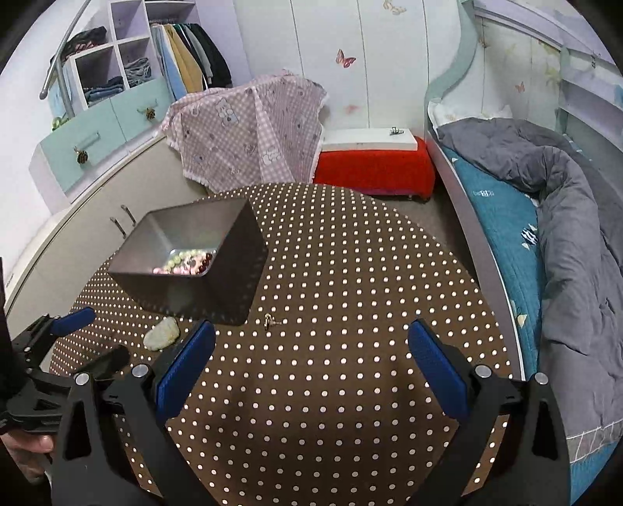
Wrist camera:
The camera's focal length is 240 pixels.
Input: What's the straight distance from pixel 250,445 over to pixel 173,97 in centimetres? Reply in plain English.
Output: Going straight from pixel 250,445 to pixel 173,97 covers 137.1 cm.
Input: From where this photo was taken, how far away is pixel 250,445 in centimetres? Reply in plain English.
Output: The z-distance from the camera to pixel 250,445 is 12.0 cm.
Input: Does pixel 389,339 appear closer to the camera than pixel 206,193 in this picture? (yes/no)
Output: Yes.
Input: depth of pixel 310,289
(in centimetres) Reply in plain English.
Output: From the look of it, pixel 310,289 is 20.6 cm from the camera.
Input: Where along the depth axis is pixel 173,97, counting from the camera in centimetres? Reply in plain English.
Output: Pixel 173,97 is at a depth of 88.5 cm.
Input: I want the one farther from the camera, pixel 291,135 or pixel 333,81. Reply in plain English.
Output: Of pixel 291,135 and pixel 333,81, the more remote from the camera is pixel 333,81.
